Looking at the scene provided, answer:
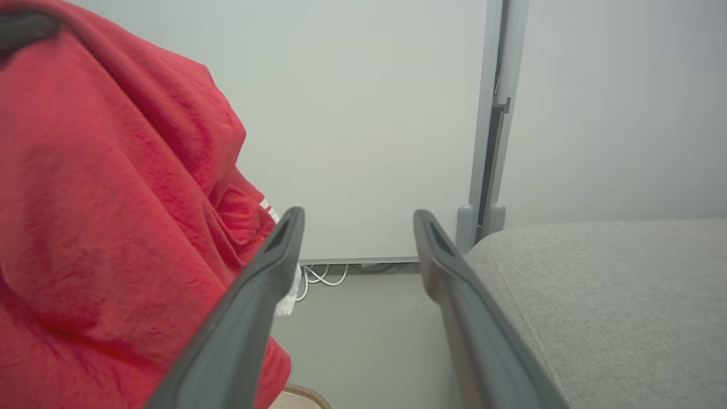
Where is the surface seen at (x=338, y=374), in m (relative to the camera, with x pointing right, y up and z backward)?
(-0.052, -0.369, -0.588)

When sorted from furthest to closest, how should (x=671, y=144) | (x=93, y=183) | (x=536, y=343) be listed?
(x=671, y=144) > (x=536, y=343) > (x=93, y=183)

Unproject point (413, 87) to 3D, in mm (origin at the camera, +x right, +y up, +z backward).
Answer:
(110, 249, -600)

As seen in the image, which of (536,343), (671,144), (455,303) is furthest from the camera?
(671,144)

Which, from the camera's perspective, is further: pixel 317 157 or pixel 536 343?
pixel 317 157

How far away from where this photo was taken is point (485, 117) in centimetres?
62.0

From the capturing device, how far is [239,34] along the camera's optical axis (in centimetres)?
57.2

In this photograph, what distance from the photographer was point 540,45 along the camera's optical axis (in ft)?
1.799

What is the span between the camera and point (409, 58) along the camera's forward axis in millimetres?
576

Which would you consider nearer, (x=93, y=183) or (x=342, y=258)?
(x=93, y=183)

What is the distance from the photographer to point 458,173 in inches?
26.79

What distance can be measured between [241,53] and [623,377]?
0.757 metres

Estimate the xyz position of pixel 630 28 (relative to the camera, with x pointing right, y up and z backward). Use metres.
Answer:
(0.537, 0.347, -0.520)

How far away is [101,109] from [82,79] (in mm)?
15

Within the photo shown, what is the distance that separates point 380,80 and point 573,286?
50.4cm

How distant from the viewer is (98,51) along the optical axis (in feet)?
0.397

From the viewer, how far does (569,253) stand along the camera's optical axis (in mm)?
343

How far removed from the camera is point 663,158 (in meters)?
0.630

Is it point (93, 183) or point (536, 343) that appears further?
point (536, 343)

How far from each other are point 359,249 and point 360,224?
0.273 feet

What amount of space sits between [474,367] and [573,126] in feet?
2.457

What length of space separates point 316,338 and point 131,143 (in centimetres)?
65.1

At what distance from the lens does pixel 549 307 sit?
0.928 feet
